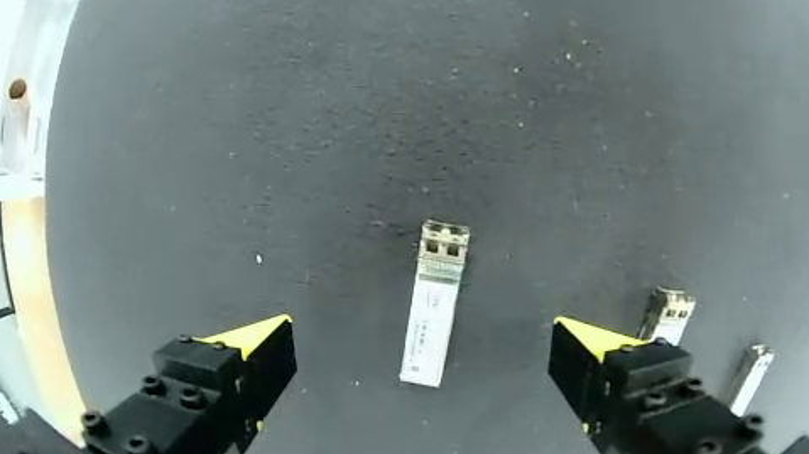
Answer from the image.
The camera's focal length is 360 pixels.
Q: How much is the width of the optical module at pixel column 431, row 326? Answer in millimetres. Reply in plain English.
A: The span of the optical module at pixel column 431, row 326 from edge to edge is 14 millimetres.
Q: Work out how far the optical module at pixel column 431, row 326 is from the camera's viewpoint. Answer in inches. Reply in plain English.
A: Seen from the camera, the optical module at pixel column 431, row 326 lies at a depth of 4 inches.
